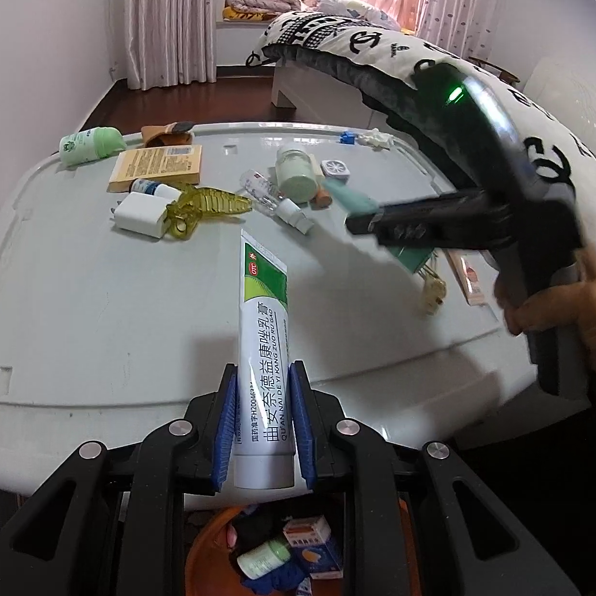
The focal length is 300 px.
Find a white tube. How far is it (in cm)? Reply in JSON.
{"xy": [264, 448], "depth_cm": 9.5}
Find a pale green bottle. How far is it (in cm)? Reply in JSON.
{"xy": [95, 143], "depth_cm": 30.0}
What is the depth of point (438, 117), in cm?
10.5
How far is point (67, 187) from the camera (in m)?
0.295
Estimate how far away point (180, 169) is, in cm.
29.6
